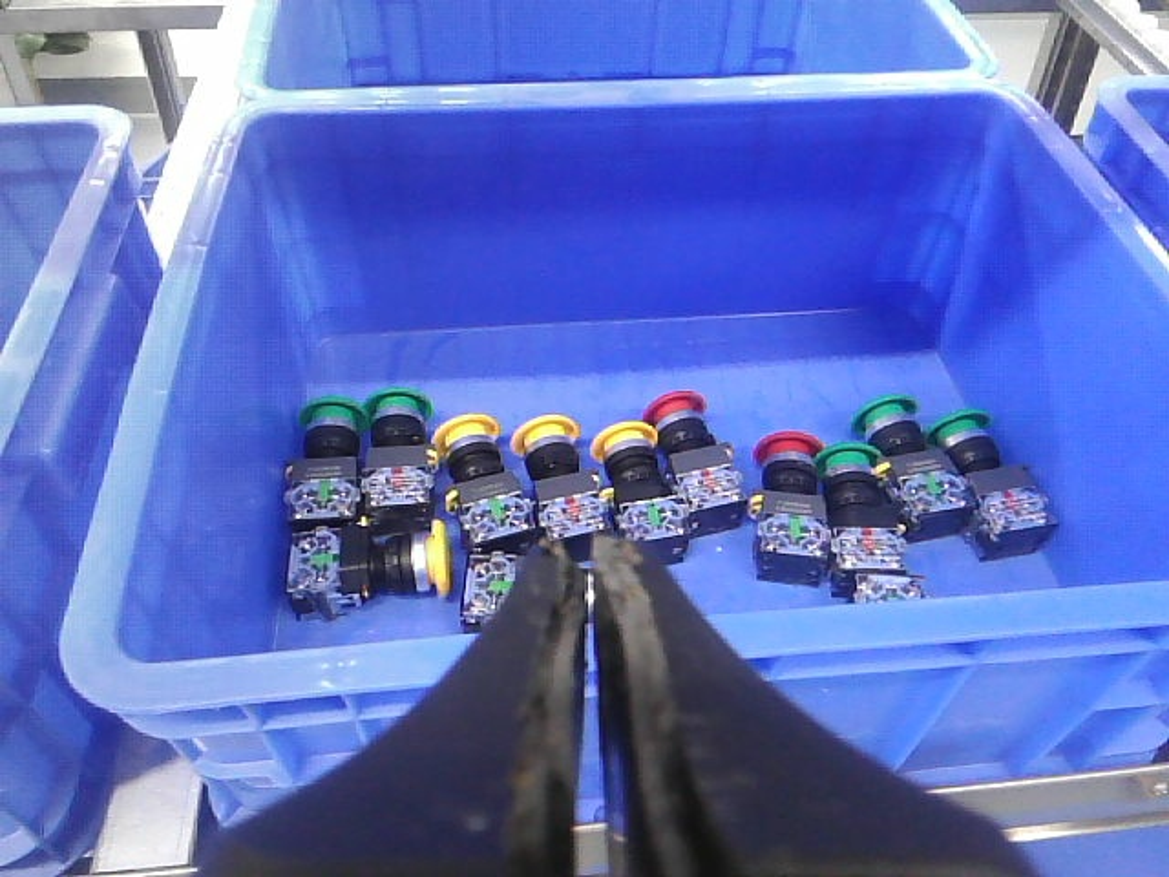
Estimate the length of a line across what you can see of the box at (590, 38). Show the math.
Physical size ≈ 42.3 cm
Opposite edges: (252, 47), (973, 29)
Apparent size = √((973 - 252)² + (47 - 29)²) = 721 px
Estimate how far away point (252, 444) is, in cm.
42.5
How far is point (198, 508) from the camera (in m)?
0.35
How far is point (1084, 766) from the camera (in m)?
0.39
